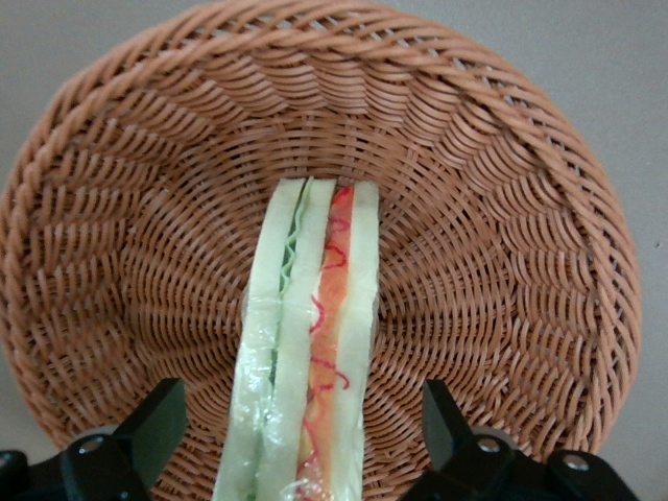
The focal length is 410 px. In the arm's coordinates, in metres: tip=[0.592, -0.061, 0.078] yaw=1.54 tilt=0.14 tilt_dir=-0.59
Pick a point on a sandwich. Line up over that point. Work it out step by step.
Sandwich: pixel (308, 346)
Going straight down, the gripper lands at: (306, 385)
Error right in the picture ≈ 0.002 m
Error up in the picture ≈ 0.022 m
Picture right, in the arm's axes = (cos(yaw), sin(yaw)) = (cos(1.54), sin(1.54)) = (0.031, 1.000)
Picture up, in the arm's axes = (-sin(yaw), cos(yaw)) = (-1.000, 0.031)
Move = error right · picture right + error up · picture up = 0.002 · (0.031, 1.000) + 0.022 · (-1.000, 0.031) = (-0.022, 0.003) m
New position = tip + move = (0.592, -0.061) + (-0.022, 0.003) = (0.570, -0.058) m
Distance to move = √((-0.022)² + 0.003²) = 0.022 m
Lined up before the move (within 0.02 m)? 0.022 ≥ 0.02, so no
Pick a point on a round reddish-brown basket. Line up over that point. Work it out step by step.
Round reddish-brown basket: pixel (491, 209)
Going straight down, the gripper lands at: (306, 385)
Error right in the picture ≈ 0.085 m
Error up in the picture ≈ 0.062 m
Picture right, in the arm's axes = (cos(yaw), sin(yaw)) = (cos(1.54), sin(1.54)) = (0.031, 1.000)
Picture up, in the arm's axes = (-sin(yaw), cos(yaw)) = (-1.000, 0.031)
Move = error right · picture right + error up · picture up = 0.085 · (0.031, 1.000) + 0.062 · (-1.000, 0.031) = (-0.059, 0.087) m
New position = tip + move = (0.592, -0.061) + (-0.059, 0.087) = (0.533, 0.026) m
Distance to move = √((-0.059)² + 0.087²) = 0.105 m
Lined up before the move (within 0.02 m)? 0.105 ≥ 0.02, so no
